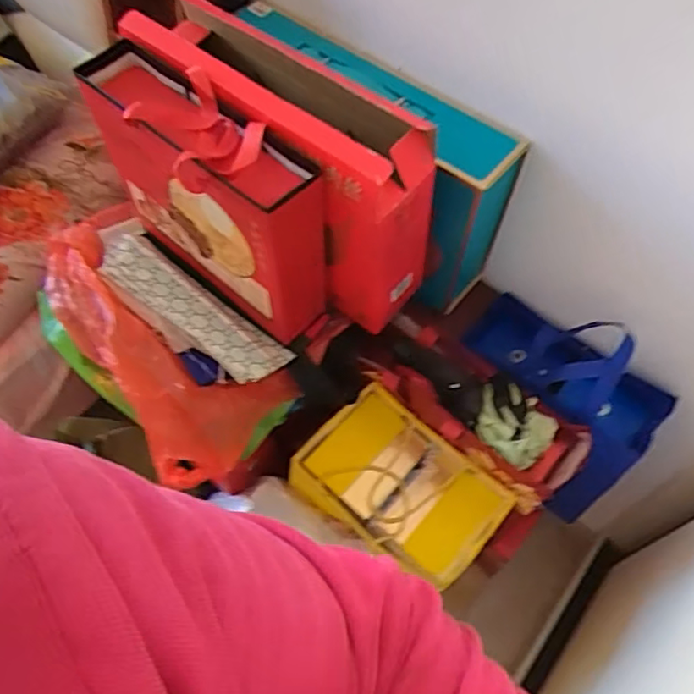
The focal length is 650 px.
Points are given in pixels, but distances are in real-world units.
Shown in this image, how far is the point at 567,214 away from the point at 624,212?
0.289 ft

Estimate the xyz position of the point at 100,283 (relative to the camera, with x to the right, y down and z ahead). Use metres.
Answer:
(-0.349, -0.089, 0.922)

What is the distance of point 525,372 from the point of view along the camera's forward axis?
3.347 ft

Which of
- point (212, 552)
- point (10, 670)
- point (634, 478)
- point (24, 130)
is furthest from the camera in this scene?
point (634, 478)

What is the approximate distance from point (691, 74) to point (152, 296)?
2.424ft

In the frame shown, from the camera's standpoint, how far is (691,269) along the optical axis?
108.3 centimetres

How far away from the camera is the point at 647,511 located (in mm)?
1222

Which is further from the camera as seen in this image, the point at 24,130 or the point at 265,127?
the point at 24,130

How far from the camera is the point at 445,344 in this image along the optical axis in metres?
0.988

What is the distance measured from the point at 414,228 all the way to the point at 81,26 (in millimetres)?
742

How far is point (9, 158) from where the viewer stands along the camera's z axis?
1123 mm

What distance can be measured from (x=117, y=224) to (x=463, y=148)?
55.5cm

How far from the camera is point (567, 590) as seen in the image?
1296 mm

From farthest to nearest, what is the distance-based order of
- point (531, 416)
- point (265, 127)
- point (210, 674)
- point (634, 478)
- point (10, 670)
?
point (634, 478)
point (531, 416)
point (265, 127)
point (210, 674)
point (10, 670)

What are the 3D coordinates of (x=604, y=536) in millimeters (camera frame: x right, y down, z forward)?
(514, 378, 1300)

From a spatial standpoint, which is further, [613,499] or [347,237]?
[613,499]

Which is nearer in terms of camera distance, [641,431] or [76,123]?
[641,431]

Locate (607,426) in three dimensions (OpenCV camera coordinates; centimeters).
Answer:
(38.7, 11.9, 97.0)

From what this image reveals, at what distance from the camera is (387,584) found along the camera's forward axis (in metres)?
0.333

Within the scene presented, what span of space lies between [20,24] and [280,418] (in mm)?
897

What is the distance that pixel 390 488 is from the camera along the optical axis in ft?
3.142

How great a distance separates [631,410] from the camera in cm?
95.1

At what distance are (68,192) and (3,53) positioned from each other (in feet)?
1.112
